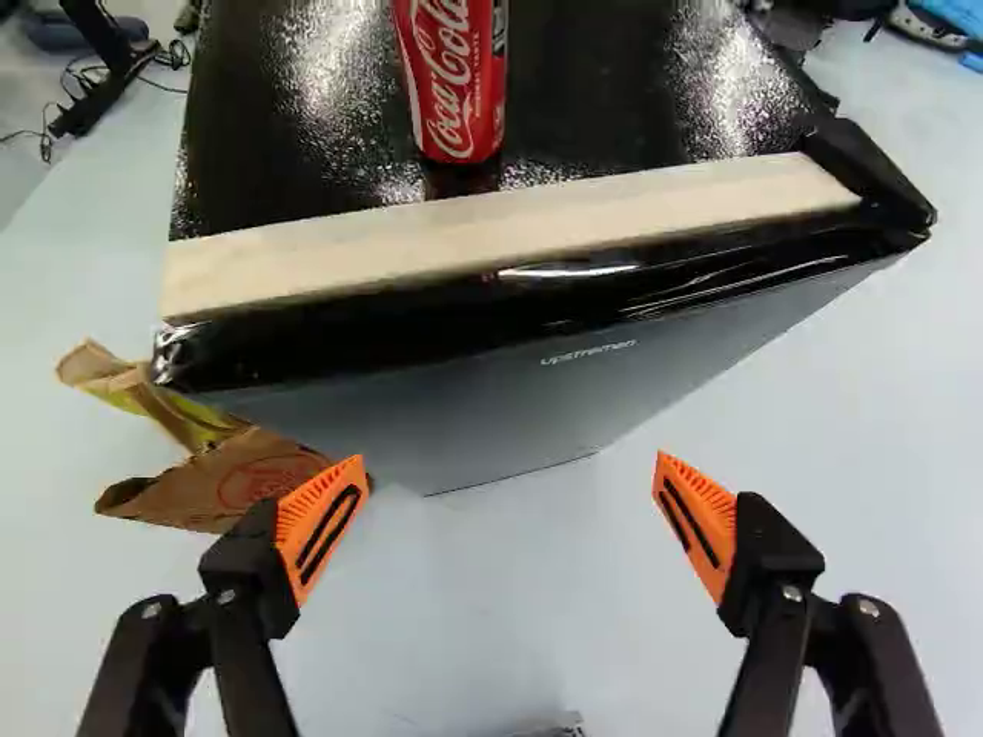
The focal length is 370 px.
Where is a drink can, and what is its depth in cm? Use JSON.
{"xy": [460, 92], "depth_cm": 20.1}
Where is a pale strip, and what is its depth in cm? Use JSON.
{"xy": [507, 223], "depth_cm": 21.8}
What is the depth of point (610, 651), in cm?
81.8
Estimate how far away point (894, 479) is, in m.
1.00
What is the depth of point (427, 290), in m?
0.20
